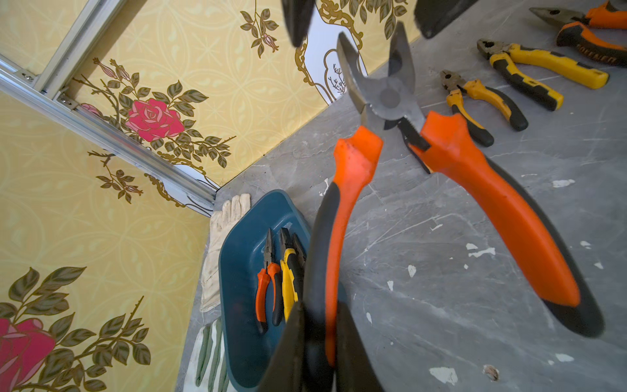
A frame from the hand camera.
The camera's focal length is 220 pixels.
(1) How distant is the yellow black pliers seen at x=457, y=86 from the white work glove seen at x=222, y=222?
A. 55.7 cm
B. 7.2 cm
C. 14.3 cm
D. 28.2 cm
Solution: A
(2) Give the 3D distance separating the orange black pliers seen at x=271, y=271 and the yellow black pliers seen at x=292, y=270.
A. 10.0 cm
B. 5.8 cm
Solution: B
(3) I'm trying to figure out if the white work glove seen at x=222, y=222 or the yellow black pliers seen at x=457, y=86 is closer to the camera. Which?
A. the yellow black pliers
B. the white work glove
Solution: A
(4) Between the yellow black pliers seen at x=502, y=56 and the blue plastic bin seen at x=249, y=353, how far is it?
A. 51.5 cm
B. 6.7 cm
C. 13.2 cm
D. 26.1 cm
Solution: A
